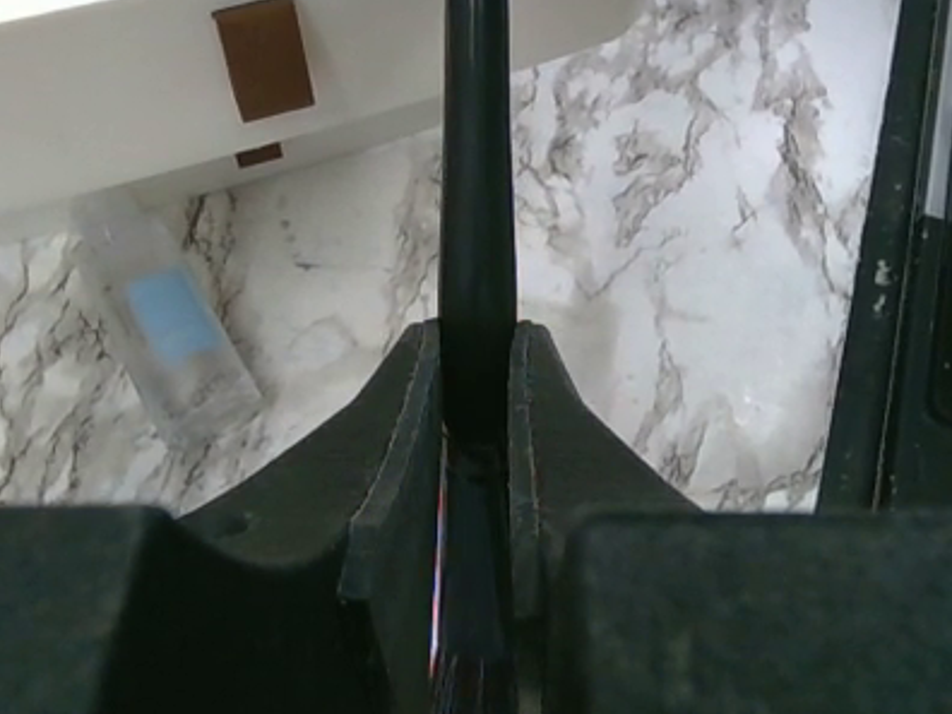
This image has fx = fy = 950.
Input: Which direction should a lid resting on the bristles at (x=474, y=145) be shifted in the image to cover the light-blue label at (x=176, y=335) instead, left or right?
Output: left
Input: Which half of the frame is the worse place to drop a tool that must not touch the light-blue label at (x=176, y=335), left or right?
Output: left
